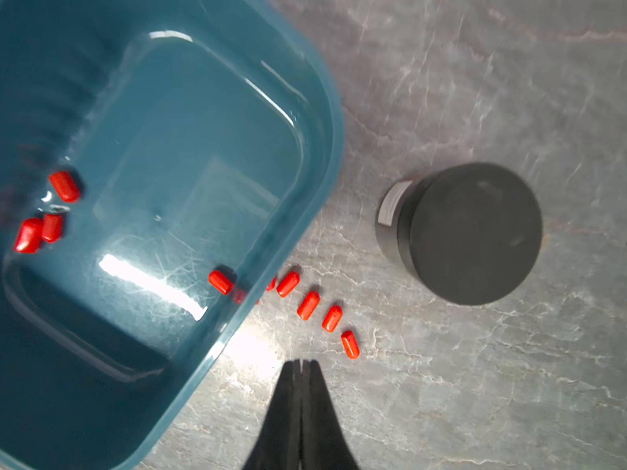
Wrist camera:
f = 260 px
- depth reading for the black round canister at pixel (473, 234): 0.138 m
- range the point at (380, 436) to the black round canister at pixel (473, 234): 0.169 m
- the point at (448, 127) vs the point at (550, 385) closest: the point at (448, 127)
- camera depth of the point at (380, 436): 0.215 m
